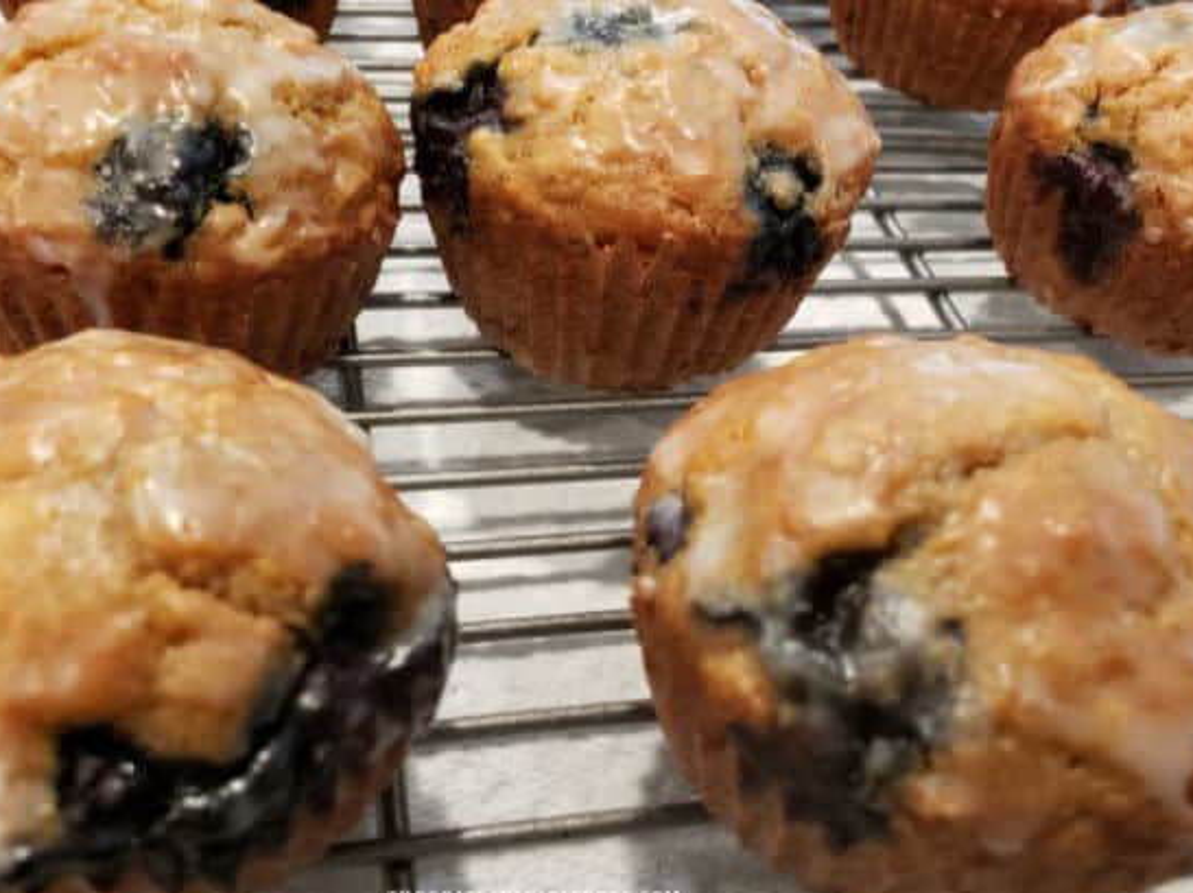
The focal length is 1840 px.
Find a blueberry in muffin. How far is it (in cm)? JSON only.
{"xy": [167, 182], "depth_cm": 25.6}
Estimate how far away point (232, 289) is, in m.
0.263
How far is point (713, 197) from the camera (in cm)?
26.7
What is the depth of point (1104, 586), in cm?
20.9
